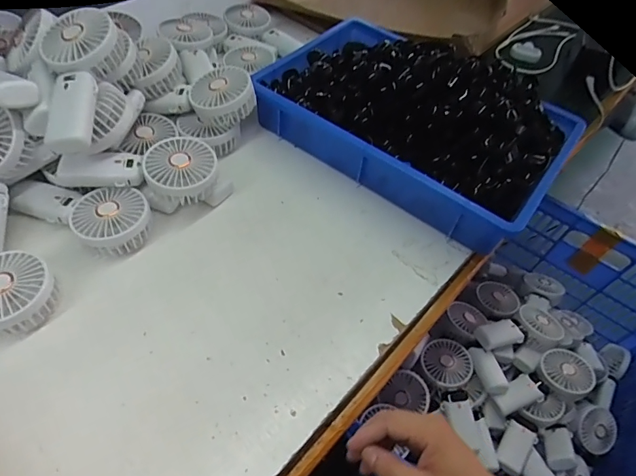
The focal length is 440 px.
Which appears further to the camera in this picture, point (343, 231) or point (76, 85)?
point (343, 231)

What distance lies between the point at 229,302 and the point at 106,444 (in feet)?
0.591

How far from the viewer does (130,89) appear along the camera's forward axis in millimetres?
586

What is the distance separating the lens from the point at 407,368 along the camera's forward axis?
76.9 cm

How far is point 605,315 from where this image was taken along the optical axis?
1.032 meters

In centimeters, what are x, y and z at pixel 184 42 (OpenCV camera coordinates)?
(-21.3, -31.3, 70.3)

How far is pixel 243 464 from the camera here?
40.4 centimetres

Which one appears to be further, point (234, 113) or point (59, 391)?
point (234, 113)

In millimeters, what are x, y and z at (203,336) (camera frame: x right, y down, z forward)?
(-124, 107, 478)

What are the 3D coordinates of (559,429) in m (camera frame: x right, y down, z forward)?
(0.436, 0.345, 0.790)

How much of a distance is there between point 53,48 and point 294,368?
45.5cm

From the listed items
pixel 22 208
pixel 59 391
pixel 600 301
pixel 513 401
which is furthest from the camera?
pixel 600 301

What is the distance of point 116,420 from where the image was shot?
419 millimetres

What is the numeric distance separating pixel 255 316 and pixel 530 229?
811 mm

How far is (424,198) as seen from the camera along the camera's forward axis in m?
0.575

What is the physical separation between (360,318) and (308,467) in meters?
0.165

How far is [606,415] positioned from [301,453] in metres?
0.759

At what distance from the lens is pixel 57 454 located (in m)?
0.398

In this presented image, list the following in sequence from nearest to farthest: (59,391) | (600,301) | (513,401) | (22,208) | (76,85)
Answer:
(59,391) < (76,85) < (22,208) < (513,401) < (600,301)

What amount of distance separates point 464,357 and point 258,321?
463 mm

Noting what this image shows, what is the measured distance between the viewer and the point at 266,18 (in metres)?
0.846

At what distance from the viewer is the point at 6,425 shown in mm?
409

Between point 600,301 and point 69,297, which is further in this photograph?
point 600,301
